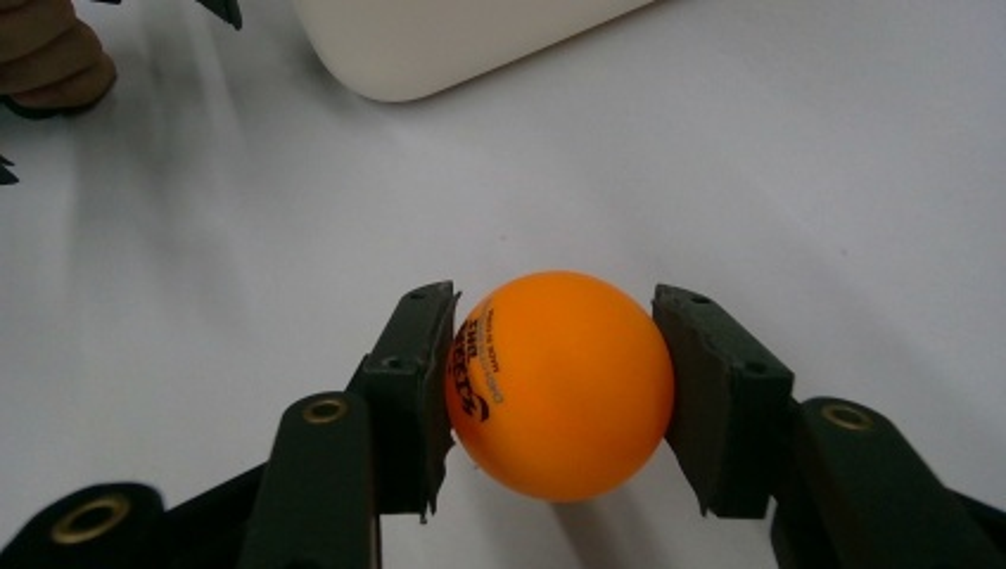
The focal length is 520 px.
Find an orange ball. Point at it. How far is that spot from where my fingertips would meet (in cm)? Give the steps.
Where the fingertips would meet: at (542, 314), depth ≈ 11.2 cm
Orange ball: at (561, 373), depth ≈ 7.3 cm
Ahead = object depth - fingertip depth = 7.3 - 11.2 = -3.9 cm
Right of the fingertips ≈ -0.1 cm
Down from the fingertips ≈ 0.6 cm
Total distance = √(ahead² + right² + down²) = √((-3.9)² + (-0.1)² + 0.6²) = 3.9 cm
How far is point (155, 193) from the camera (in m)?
0.203
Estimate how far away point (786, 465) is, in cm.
6.9
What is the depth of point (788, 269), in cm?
15.4
